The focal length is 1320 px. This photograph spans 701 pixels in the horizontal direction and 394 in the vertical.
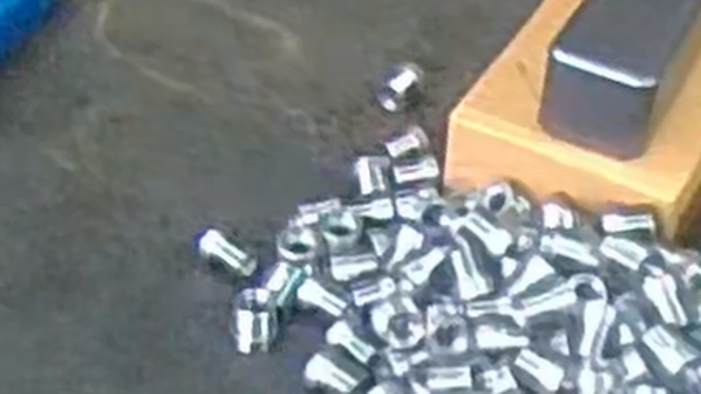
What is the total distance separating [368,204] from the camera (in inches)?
25.32

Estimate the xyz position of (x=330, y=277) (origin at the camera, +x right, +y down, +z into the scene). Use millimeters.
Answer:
(-9, 37, 610)

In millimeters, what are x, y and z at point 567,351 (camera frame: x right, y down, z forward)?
(88, 63, 534)

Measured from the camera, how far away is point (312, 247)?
2.039 feet

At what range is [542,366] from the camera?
53.7cm

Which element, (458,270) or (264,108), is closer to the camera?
(458,270)

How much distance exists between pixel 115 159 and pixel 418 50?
198 mm

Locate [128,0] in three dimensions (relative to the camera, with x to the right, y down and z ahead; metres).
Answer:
(-0.132, -0.117, 0.795)

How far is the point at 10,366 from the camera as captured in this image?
57.0cm

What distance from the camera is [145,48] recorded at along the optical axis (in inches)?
29.89

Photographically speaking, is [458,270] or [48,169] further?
[48,169]

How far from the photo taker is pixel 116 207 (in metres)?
0.660

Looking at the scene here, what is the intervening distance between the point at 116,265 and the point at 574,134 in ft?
0.728

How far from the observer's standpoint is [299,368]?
1.879 feet

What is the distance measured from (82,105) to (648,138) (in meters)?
0.302

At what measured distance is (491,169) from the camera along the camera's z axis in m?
0.644

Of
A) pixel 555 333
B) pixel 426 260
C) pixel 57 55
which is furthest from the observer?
pixel 57 55

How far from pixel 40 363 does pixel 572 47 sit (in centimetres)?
27.3

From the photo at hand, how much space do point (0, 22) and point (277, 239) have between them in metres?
0.220

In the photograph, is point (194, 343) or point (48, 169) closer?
point (194, 343)

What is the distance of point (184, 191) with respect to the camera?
67.2cm

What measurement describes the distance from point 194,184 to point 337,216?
8.3 cm

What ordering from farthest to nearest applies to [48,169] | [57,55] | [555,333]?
[57,55] → [48,169] → [555,333]
